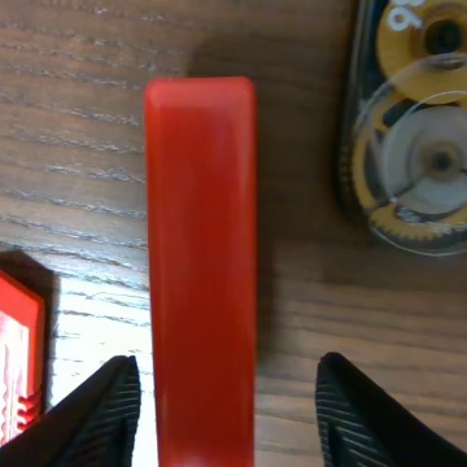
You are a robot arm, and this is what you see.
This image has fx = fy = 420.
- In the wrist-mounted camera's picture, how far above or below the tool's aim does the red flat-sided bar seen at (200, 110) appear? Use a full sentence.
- The up/down offset of the red flat-sided bar seen at (200, 110) from the tool axis, in the gripper frame, is 58 millimeters up.
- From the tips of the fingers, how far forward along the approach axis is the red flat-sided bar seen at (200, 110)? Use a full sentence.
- Along the gripper's pointing direction, the red flat-sided bar seen at (200, 110) lies ahead of the fingertips by 13 millimeters.
